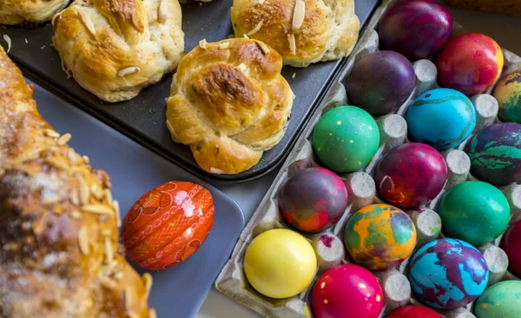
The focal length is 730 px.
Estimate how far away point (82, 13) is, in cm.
47.1
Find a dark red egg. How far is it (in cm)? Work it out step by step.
Location: (411, 175)
Edge pixels: (377, 188), (445, 162)
Size in pixels = sqrt((445 - 377)^2 + (188 - 162)^2) = 73 px
Physical size ≈ 4.6 cm
Depth = focal length * physical size / size in pixels = 730 * 4.6 / 73 = 46.0 cm
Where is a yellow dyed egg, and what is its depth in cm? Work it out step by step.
Location: (280, 263)
Edge pixels: (244, 263), (316, 263)
Size in pixels = 316 - 244 = 72 px
Physical size ≈ 4.4 cm
Depth = focal length * physical size / size in pixels = 730 * 4.4 / 72 = 44.6 cm
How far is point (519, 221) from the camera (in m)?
0.47
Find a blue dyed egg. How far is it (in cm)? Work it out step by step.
Location: (448, 274)
Edge pixels: (409, 275), (488, 272)
Size in pixels = sqrt((488 - 409)^2 + (275 - 272)^2) = 79 px
Physical size ≈ 4.8 cm
Depth = focal length * physical size / size in pixels = 730 * 4.8 / 79 = 44.4 cm
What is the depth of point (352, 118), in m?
0.47
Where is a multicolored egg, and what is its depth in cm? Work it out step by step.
Location: (168, 224)
Edge pixels: (128, 257), (209, 191)
Size in pixels = sqrt((209 - 128)^2 + (257 - 191)^2) = 104 px
Physical size ≈ 6.2 cm
Depth = focal length * physical size / size in pixels = 730 * 6.2 / 104 = 43.5 cm
